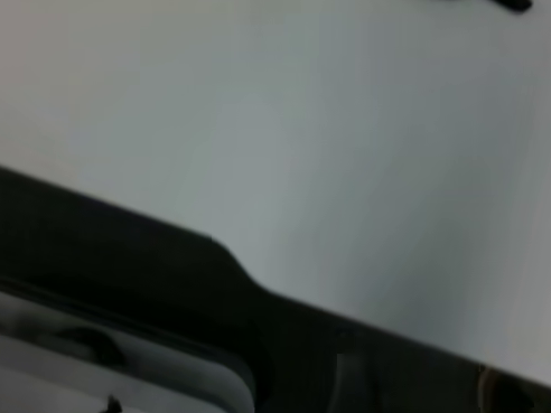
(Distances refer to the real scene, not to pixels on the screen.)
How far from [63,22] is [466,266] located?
344 mm

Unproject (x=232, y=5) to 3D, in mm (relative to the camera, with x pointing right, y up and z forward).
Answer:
(-31, 147, 499)

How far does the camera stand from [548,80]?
1.631 feet

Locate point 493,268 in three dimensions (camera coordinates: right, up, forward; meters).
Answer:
(0.159, -0.045, 0.500)

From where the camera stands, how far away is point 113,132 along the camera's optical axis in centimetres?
50.3

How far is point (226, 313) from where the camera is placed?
1.49 m

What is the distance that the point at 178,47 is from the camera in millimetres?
500

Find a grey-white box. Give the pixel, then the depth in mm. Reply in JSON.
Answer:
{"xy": [72, 391], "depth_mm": 813}

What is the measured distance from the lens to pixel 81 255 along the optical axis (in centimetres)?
150.0

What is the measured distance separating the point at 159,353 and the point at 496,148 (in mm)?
695

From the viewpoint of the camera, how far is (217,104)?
0.50 metres

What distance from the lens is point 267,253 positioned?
0.50 metres

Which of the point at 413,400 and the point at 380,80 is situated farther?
the point at 413,400

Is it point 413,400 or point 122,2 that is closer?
point 122,2

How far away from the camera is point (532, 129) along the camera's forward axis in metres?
0.50

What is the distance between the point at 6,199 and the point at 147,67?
1.12 metres

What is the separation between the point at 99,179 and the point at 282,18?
17.9 centimetres
